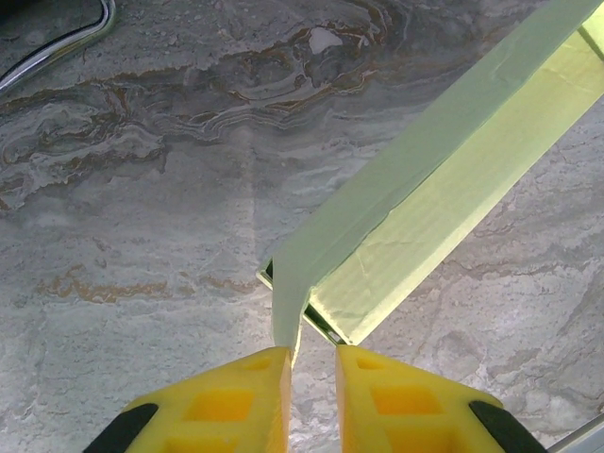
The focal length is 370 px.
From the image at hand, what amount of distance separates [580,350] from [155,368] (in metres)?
0.26

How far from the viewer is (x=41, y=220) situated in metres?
0.21

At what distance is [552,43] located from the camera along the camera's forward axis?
121 millimetres

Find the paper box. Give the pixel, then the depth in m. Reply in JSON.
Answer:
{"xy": [444, 189], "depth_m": 0.121}

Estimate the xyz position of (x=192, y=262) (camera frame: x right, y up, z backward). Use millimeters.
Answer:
(-67, -21, -217)

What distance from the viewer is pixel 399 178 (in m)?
0.12

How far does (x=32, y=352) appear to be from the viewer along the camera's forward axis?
0.666ft

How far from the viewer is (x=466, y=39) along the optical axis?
0.834 ft

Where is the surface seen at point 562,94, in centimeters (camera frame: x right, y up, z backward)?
(9.4, 4.9, -13.5)

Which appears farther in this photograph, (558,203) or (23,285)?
(558,203)

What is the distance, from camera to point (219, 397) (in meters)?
0.07

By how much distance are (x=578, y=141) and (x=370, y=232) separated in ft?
0.74

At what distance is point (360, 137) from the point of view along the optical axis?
0.779 ft

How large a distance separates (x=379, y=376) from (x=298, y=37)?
0.759 ft

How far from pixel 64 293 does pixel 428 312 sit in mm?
214

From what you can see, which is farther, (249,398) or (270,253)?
(270,253)

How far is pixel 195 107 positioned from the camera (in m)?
0.23

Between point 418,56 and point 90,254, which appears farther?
point 418,56
